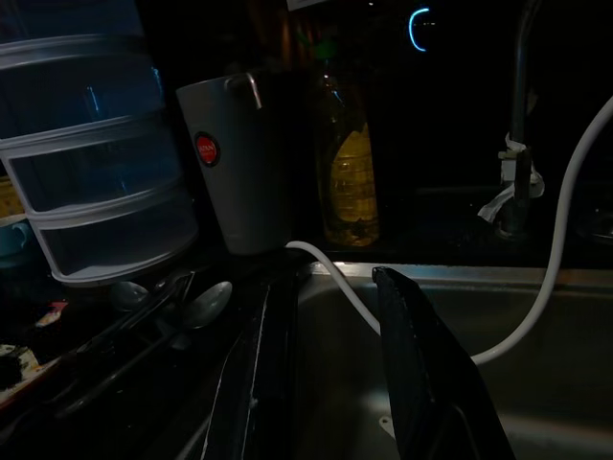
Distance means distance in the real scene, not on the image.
[request] how far apart the spot at pixel (x=154, y=97) and the spot at pixel (x=420, y=268)
[reply] 17.5 inches
[request] Let me know the depth of the spot at pixel (x=154, y=97).
[reply] 22.3 inches
[request] How far is the spot at pixel (x=500, y=311) from me, looking through this camera?
[reply] 16.6 inches
[request] Distance from camera: which is greater, the spot at pixel (x=510, y=287) or the spot at pixel (x=265, y=195)?
[reply] The spot at pixel (x=265, y=195)
[request] Compute the norm of the vector from the spot at pixel (x=510, y=287) to the spot at pixel (x=347, y=334).
[reply] 7.5 inches
